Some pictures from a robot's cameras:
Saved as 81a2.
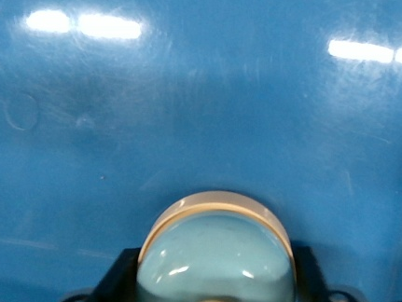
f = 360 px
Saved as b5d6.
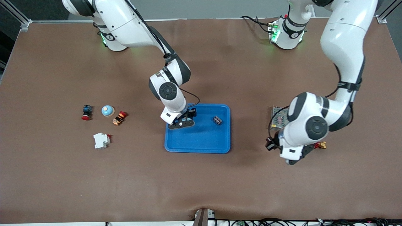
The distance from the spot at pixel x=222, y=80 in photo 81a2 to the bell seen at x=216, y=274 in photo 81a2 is 0.075 m.
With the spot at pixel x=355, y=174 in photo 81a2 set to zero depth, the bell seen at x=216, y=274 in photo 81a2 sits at -0.022 m.
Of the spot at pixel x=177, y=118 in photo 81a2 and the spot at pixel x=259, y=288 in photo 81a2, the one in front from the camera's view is the spot at pixel x=259, y=288 in photo 81a2.
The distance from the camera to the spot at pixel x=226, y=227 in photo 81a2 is 0.129 m.
